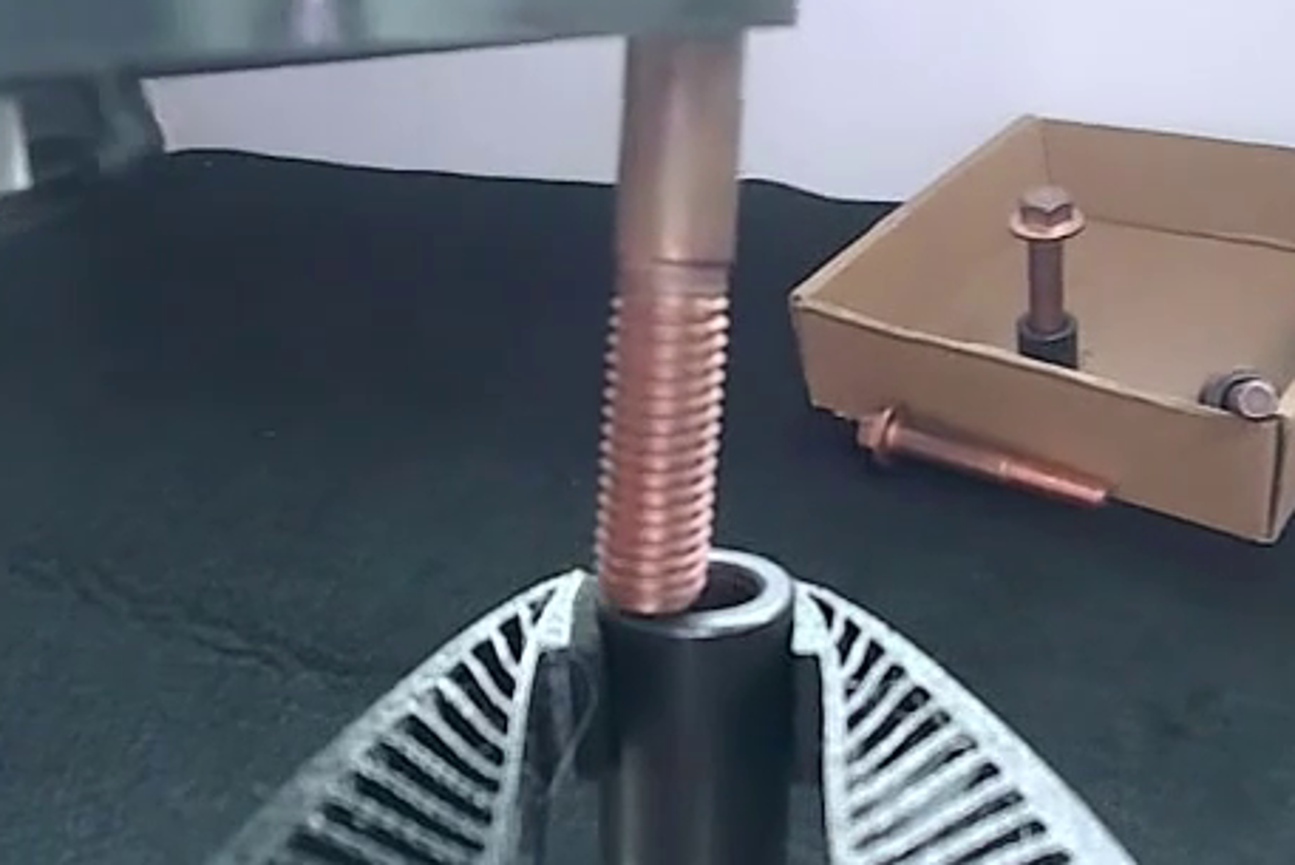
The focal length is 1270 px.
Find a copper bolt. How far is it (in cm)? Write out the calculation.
Location: (882, 432)
Opposite edges: (860, 427), (1094, 507)
Size in pixels = sqrt((1094 - 860)**2 + (507 - 427)**2) = 247 px
Real size ~ 8.0 cm
Distance = focal length * real size / size in pixels = 1270 * 8.0 / 247 = 41.1 cm
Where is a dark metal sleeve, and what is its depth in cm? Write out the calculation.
Location: (698, 699)
Opposite edges: (607, 755), (792, 755)
Size in pixels = 792 - 607 = 185 px
Real size ~ 1.8 cm
Distance = focal length * real size / size in pixels = 1270 * 1.8 / 185 = 12.4 cm
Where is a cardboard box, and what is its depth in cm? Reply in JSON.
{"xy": [1285, 262], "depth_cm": 49.1}
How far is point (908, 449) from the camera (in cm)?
41.0
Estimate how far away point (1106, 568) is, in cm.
35.2
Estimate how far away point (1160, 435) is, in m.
0.354
